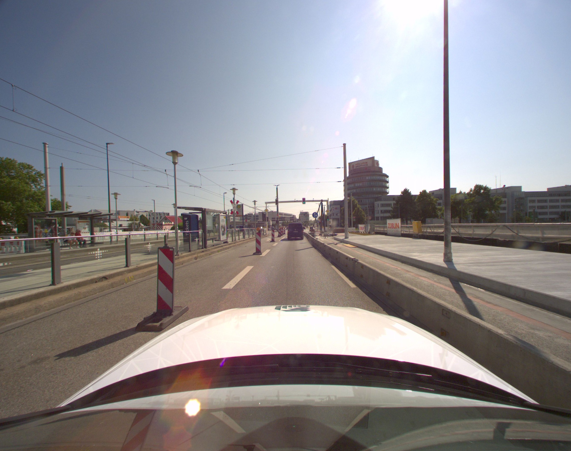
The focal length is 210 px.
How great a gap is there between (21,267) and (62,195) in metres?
30.1

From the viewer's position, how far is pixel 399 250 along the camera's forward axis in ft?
35.1

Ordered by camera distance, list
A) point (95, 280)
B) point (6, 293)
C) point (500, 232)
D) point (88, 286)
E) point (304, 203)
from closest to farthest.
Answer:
point (6, 293)
point (88, 286)
point (95, 280)
point (500, 232)
point (304, 203)

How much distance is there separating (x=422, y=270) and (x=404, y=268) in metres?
0.55

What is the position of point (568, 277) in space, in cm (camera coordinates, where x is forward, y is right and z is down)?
(487, 636, 121)

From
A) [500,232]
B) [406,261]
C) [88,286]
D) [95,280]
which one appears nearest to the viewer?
[88,286]

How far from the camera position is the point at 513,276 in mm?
5153

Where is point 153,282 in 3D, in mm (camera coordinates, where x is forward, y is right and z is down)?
(5945, -3792, 1594)

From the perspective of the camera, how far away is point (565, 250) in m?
8.41

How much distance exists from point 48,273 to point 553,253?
1635 centimetres

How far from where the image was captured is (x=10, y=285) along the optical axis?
4644 mm

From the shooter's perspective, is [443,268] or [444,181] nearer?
[443,268]

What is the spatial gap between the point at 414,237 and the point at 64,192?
43.6 metres

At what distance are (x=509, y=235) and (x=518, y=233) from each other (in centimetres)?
43

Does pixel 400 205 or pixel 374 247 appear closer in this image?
pixel 374 247

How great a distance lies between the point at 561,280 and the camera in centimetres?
472

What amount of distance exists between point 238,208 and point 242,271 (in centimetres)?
1606

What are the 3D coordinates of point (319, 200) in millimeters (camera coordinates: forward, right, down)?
(37076, 5180, -4026)

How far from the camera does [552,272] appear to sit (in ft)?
17.7

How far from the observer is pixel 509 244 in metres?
10.6

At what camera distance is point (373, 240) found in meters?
17.3

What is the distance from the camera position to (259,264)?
27.9 ft
